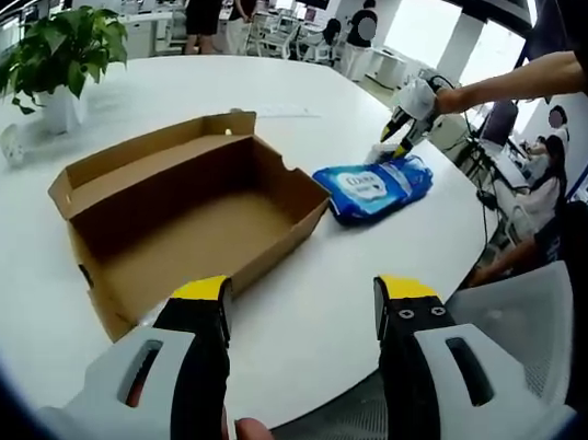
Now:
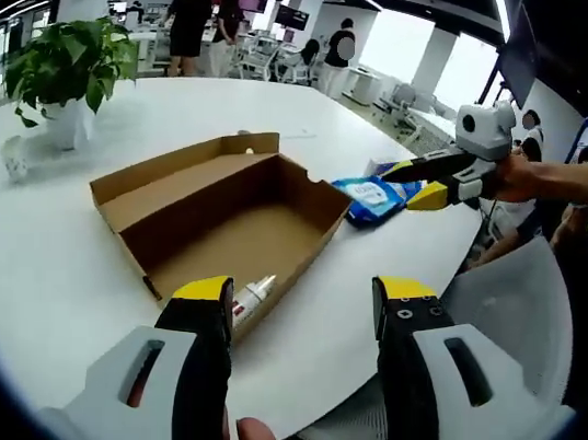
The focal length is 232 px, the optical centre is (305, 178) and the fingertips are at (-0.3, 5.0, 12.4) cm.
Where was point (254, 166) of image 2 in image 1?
[220, 150]
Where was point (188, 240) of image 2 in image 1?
[150, 228]
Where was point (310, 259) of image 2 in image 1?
[277, 256]
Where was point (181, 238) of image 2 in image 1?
[141, 226]
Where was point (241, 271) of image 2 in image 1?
[206, 266]
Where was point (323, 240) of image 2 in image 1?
[291, 235]
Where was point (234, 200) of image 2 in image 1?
[202, 187]
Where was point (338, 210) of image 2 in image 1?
[315, 202]
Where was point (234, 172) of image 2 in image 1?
[195, 156]
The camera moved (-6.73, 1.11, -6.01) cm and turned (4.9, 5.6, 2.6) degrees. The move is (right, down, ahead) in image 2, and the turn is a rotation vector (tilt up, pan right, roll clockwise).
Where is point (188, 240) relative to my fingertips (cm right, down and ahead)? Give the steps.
In image 1: (150, 228)
Lens distortion: too large to triangulate
Depth by eye ≈ 29.1 cm
Right of the camera ≈ -16.6 cm
Down from the camera ≈ 8.8 cm
From the fingertips = (right, down, depth) - fingertips = (-16.6, 8.8, 29.1) - (-0.3, 5.0, 12.4) = (-16.3, 3.8, 16.7) cm
Is that point where the fingertips would close? no
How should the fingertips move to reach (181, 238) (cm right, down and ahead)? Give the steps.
In image 1: (141, 226)
Lens distortion: too large to triangulate
Depth by eye ≈ 27.5 cm
Right of the camera ≈ -16.9 cm
Down from the camera ≈ 8.2 cm
From the fingertips = (right, down, depth) - fingertips = (-16.9, 8.2, 27.5) - (-0.3, 5.0, 12.4) = (-16.6, 3.2, 15.1) cm
Is that point where the fingertips would close? no
